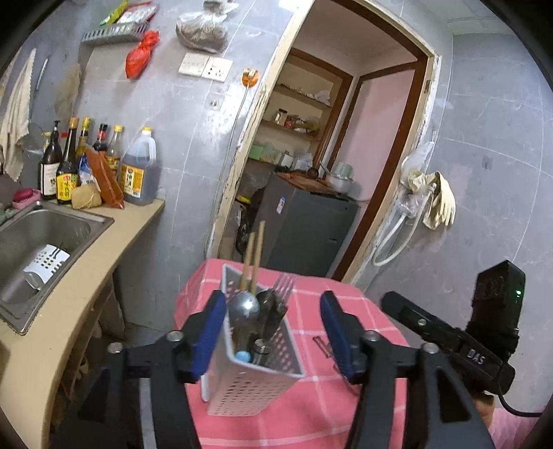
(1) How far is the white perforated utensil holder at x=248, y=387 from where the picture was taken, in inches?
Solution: 5.9
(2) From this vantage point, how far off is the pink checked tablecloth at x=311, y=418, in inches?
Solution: 8.7
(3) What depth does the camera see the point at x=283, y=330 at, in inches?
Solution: 8.4
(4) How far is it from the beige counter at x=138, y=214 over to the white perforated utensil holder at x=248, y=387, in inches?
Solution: 23.1
